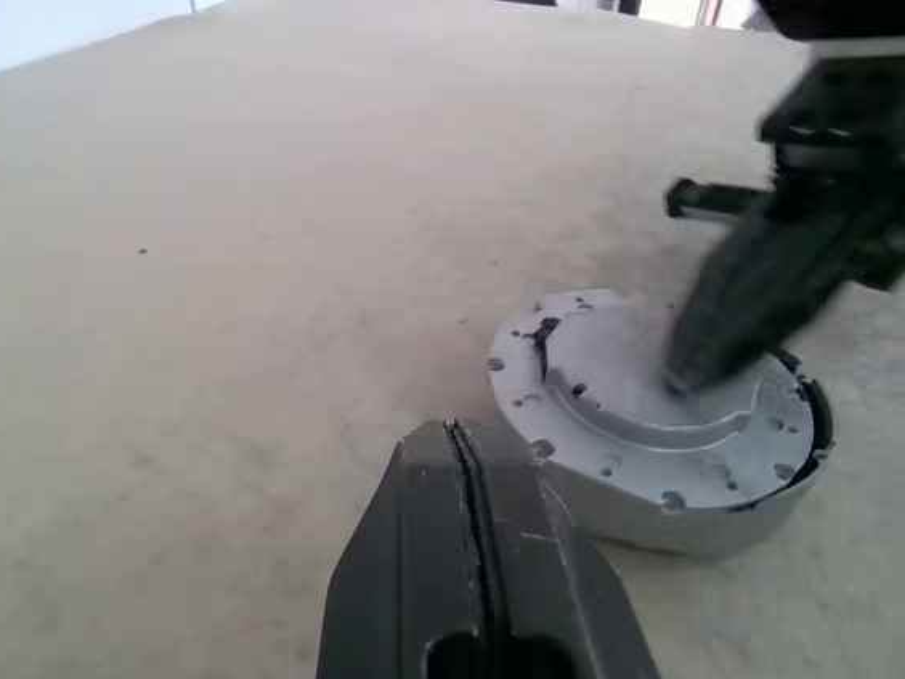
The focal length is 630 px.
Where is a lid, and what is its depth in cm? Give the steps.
Location: (660, 430)
Endpoints: (488, 366), (807, 487)
Apparent span = sqrt((807 - 488)^2 + (487 - 366)^2) = 341 px
Actual span ≈ 9.1 cm
Depth = focal length * actual span / apparent span = 630 * 9.1 / 341 = 16.8 cm
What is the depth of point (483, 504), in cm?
6.9
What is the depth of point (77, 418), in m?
0.222
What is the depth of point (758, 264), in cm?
16.8
